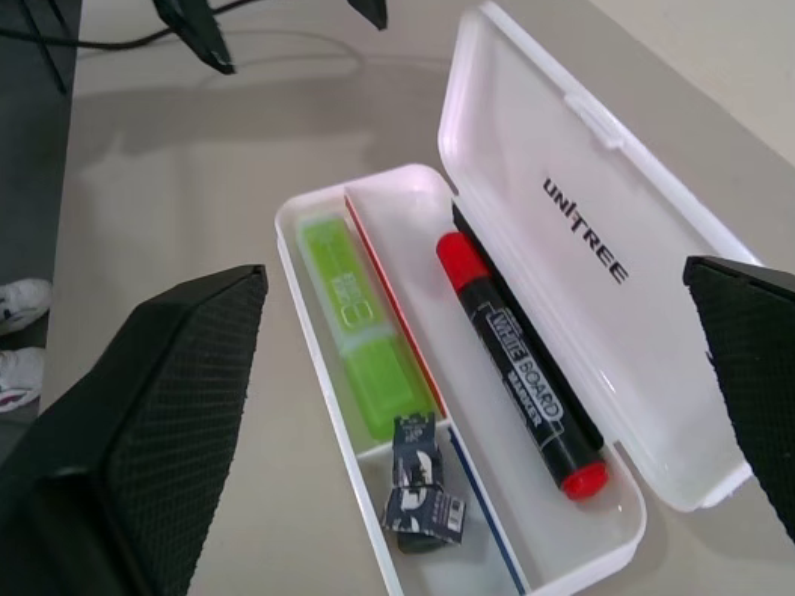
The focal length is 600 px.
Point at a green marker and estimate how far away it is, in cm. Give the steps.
Location: (388, 385)
Edge pixels: (334, 336), (386, 315)
Size in pixels = sqrt((386 - 334)**2 + (336 - 315)**2) = 56 px
Real size ~ 2.1 cm
Depth = focal length * real size / size in pixels = 600 * 2.1 / 56 = 22.5 cm
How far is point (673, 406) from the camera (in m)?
0.186
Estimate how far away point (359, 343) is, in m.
0.223
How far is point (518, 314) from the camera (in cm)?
23.1
